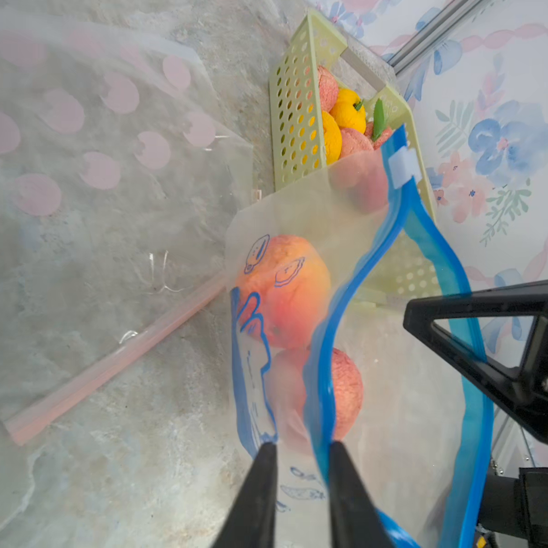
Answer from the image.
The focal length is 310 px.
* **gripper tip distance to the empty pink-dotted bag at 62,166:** 0.219m
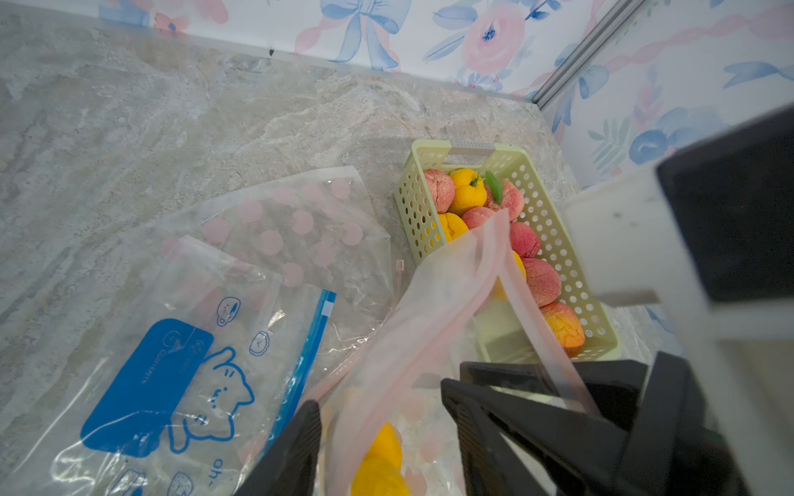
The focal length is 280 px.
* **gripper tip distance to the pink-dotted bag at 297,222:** 0.266m
